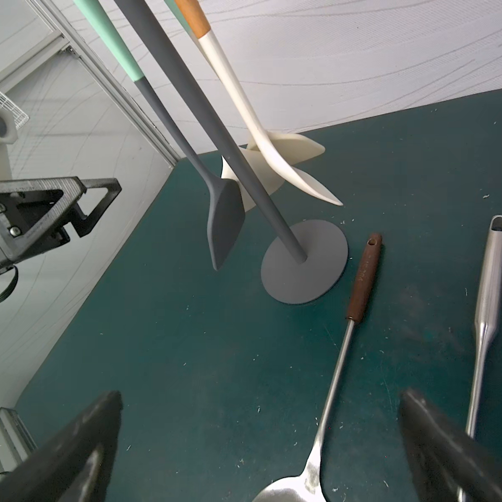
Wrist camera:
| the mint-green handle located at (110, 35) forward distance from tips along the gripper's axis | 19.4 centimetres. |
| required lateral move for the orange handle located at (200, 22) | Left. |
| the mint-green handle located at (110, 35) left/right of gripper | Left. |
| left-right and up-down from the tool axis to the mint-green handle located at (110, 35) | 11.3 centimetres left / 12.5 centimetres up. |
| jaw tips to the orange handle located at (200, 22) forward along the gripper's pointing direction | 21.6 centimetres. |
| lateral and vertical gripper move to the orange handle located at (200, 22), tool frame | 4.7 centimetres left / 13.7 centimetres up. |
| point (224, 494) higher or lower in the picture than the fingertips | Lower. |
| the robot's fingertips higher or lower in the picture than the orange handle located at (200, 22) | Lower. |
